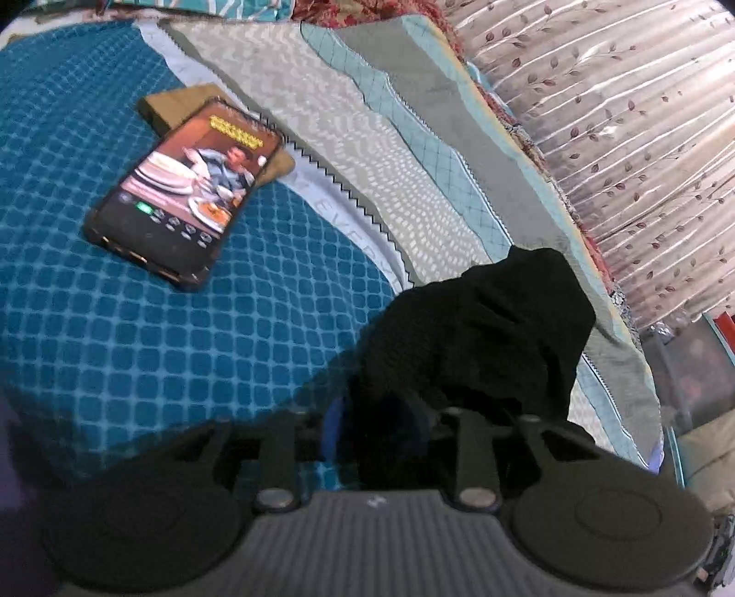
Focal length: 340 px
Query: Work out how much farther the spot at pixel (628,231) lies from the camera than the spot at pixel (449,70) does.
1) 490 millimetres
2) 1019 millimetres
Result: 1)
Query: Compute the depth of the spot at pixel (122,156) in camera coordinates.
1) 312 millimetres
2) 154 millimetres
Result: 2)
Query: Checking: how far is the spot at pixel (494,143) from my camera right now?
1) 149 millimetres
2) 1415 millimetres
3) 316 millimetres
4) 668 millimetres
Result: 4)
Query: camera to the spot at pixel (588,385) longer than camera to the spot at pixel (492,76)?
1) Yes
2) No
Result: 2)
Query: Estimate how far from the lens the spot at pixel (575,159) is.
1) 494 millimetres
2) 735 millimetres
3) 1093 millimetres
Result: 3)
